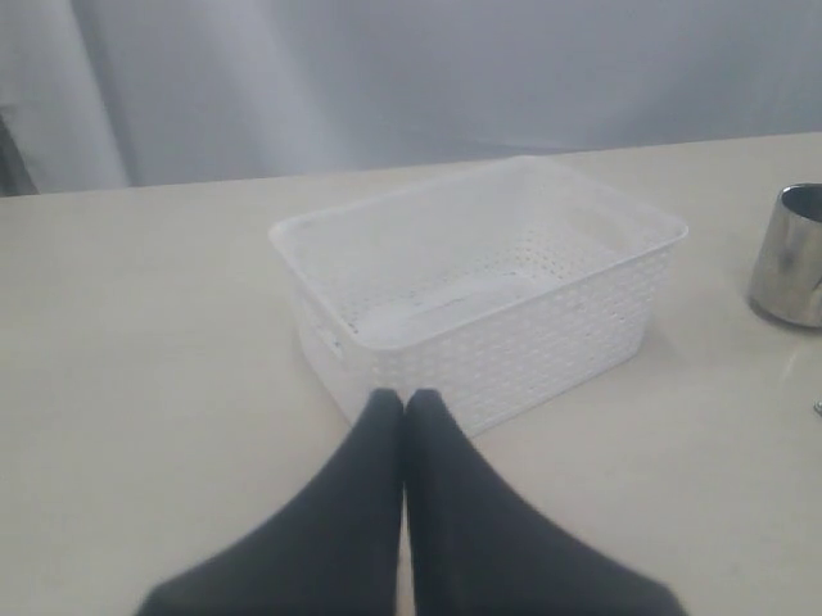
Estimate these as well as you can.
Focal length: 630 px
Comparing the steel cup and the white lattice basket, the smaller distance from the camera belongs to the steel cup.
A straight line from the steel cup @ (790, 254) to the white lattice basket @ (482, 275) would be 8.5 inches long.
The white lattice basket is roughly 9.5 inches across.
